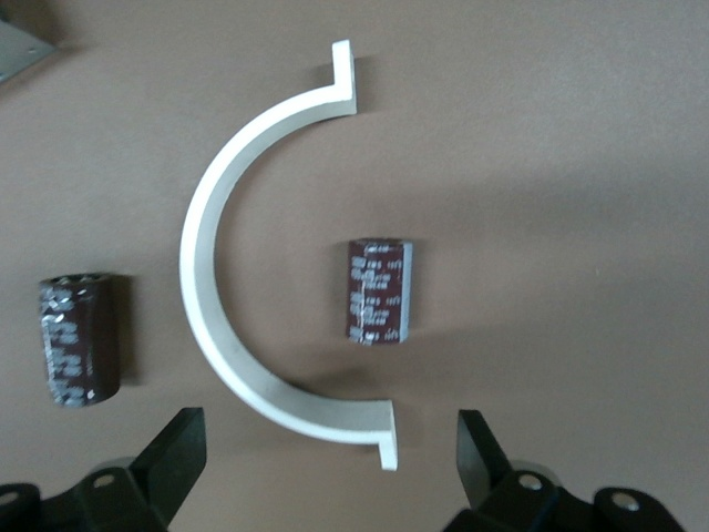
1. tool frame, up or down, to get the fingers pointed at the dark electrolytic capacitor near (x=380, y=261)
up
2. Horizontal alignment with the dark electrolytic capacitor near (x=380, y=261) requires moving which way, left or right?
right
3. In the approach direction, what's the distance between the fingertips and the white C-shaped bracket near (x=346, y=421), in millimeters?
49 millimeters
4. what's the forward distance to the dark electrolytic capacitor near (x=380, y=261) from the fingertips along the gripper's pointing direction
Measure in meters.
0.030 meters
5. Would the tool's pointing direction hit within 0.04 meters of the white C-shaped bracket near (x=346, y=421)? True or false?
true
